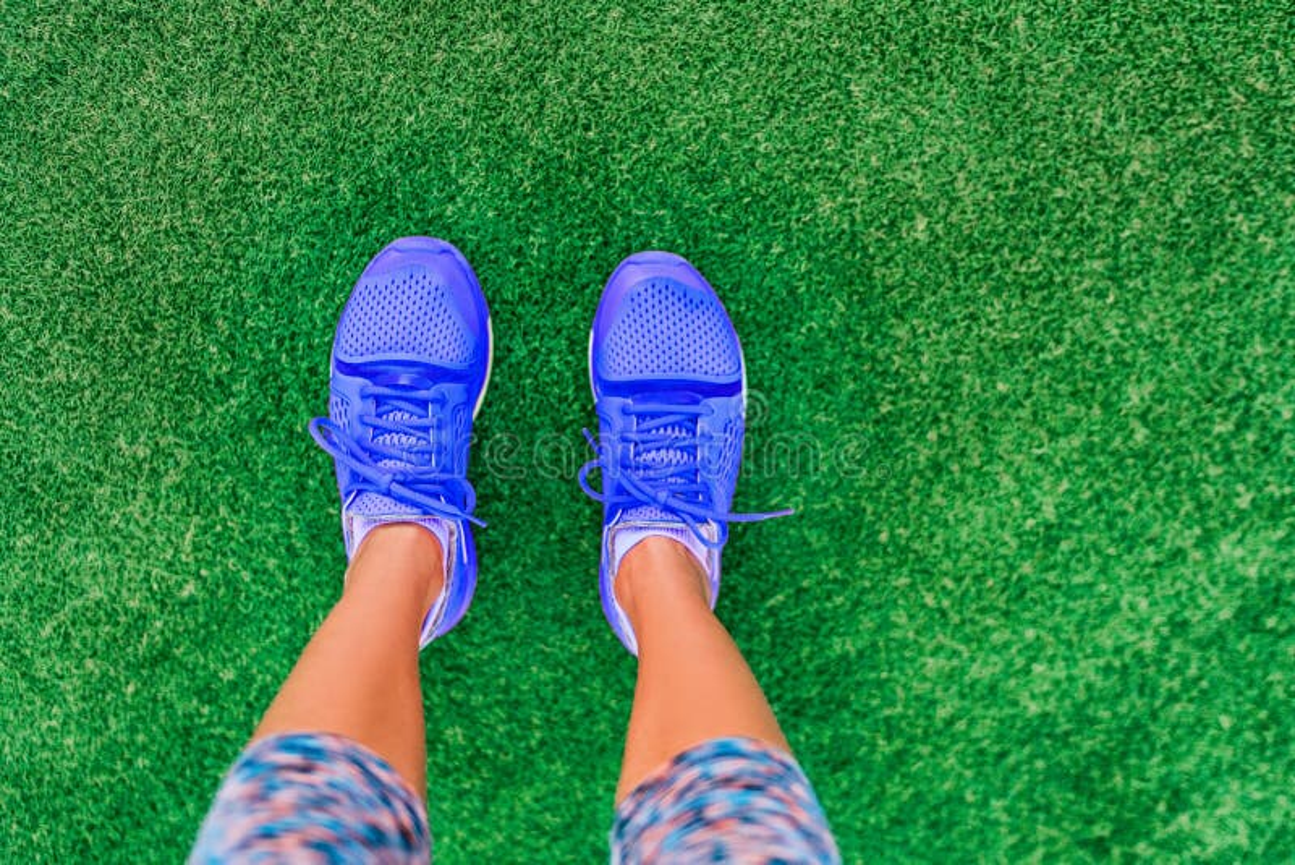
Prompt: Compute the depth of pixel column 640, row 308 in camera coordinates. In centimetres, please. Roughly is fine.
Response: About 63 centimetres.

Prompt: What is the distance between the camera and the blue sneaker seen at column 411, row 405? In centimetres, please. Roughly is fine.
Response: That's 64 centimetres.

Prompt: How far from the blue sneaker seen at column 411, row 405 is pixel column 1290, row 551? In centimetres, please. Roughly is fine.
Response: Just about 58 centimetres.

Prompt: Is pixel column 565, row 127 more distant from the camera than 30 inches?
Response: No.

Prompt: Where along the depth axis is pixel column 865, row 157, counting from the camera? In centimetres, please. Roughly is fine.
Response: That's 63 centimetres.

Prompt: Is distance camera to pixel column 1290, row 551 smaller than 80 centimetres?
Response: Yes.

